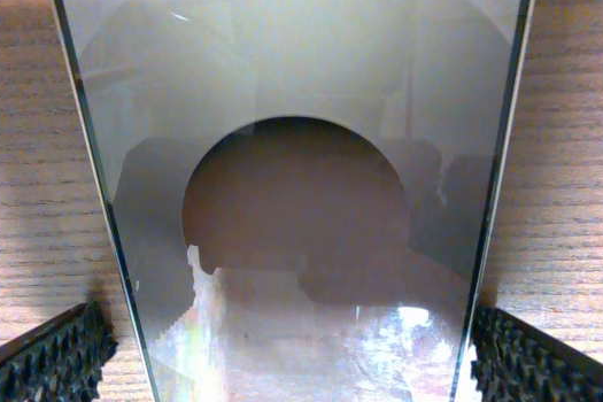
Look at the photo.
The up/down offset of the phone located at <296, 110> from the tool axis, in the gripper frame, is 5.5 centimetres up.
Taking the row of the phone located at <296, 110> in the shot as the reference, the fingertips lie below it.
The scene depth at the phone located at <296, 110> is 7.3 centimetres.
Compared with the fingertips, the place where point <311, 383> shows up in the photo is lower.
